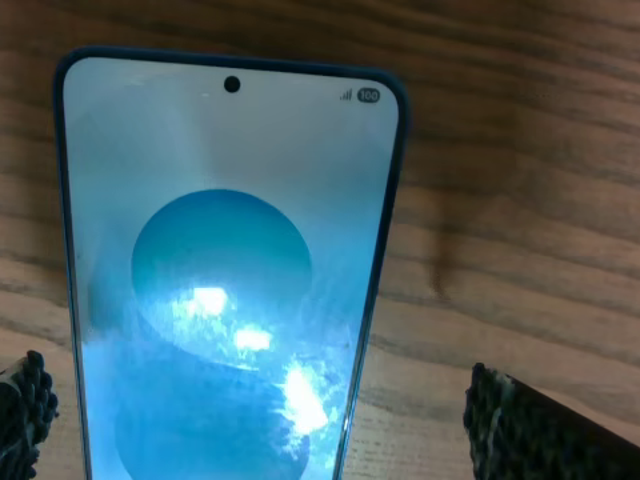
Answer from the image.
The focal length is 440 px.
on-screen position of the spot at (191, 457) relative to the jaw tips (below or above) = below
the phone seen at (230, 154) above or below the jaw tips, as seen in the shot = above
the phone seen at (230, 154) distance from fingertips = 53 millimetres
